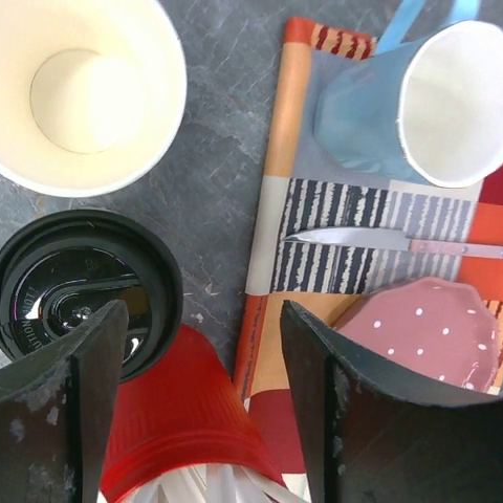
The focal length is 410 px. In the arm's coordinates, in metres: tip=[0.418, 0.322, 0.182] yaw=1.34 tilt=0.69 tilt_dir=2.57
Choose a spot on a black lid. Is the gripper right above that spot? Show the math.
Black lid: pixel (74, 261)
Going straight down, the gripper lands at: (177, 276)
Error right in the picture ~ -0.046 m
Error up in the picture ~ 0.012 m
Picture right, in the arm's axes = (cos(yaw), sin(yaw)) = (cos(1.34), sin(1.34)) = (0.229, 0.973)
Picture up, in the arm's axes = (-sin(yaw), cos(yaw)) = (-0.973, 0.229)
Move = error right * picture right + error up * picture up = -0.046 * (0.229, 0.973) + 0.012 * (-0.973, 0.229) = (-0.022, -0.042) m
New position = tip + move = (0.418, 0.322) + (-0.022, -0.042) = (0.396, 0.280) m
Length of the move = sqrt((-0.022)**2 + (-0.042)**2) = 0.047 m
Lined up (within 0.02 m)? 0.047 >= 0.02, so no
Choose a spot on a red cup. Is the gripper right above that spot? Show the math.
Red cup: pixel (181, 416)
Going straight down, the gripper lands at: (177, 276)
Error right in the picture ~ 0.000 m
Error up in the picture ~ -0.074 m
Picture right, in the arm's axes = (cos(yaw), sin(yaw)) = (cos(1.34), sin(1.34)) = (0.229, 0.973)
Picture up, in the arm's axes = (-sin(yaw), cos(yaw)) = (-0.973, 0.229)
Move = error right * picture right + error up * picture up = 0.000 * (0.229, 0.973) + (-0.074) * (-0.973, 0.229) = (0.072, -0.017) m
New position = tip + move = (0.418, 0.322) + (0.072, -0.017) = (0.490, 0.305) m
Length of the move = sqrt(0.072**2 + (-0.017)**2) = 0.074 m
Lined up (within 0.02 m)? 0.074 >= 0.02, so no
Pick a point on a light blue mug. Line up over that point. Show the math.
Light blue mug: pixel (431, 110)
Going straight down, the gripper lands at: (177, 276)
Error right in the picture ~ 0.165 m
Error up in the picture ~ 0.082 m
Picture right, in the arm's axes = (cos(yaw), sin(yaw)) = (cos(1.34), sin(1.34)) = (0.229, 0.973)
Picture up, in the arm's axes = (-sin(yaw), cos(yaw)) = (-0.973, 0.229)
Move = error right * picture right + error up * picture up = 0.165 * (0.229, 0.973) + 0.082 * (-0.973, 0.229) = (-0.042, 0.179) m
New position = tip + move = (0.418, 0.322) + (-0.042, 0.179) = (0.376, 0.501) m
Length of the move = sqrt((-0.042)**2 + 0.179**2) = 0.184 m
Lined up to begin with (within 0.02 m)? 0.184 >= 0.02, so no
